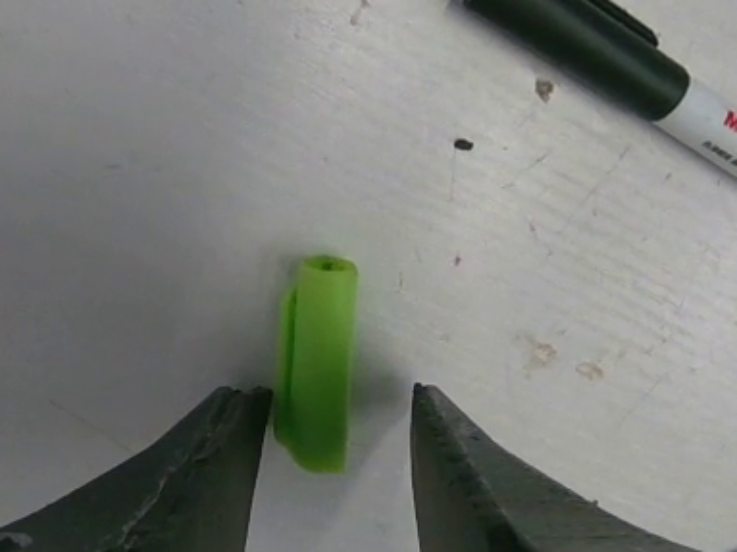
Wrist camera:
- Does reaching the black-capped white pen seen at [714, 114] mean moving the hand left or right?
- Relative to my fingers, the black-capped white pen seen at [714, 114] is on my right.
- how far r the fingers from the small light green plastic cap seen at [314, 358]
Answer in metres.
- Distance from the claw tips to the small light green plastic cap seen at [314, 358] is estimated at 0.013 metres.
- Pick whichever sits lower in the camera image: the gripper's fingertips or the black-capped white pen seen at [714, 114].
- In the camera image, the gripper's fingertips appear lower than the black-capped white pen seen at [714, 114].
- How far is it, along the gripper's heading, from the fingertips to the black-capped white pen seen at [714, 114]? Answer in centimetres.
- In the pointing direction, the distance still to close between the jaws and the black-capped white pen seen at [714, 114] is 3.0 centimetres.
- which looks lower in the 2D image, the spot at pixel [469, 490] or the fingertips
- In the 2D image, the spot at pixel [469, 490] appears lower than the fingertips.
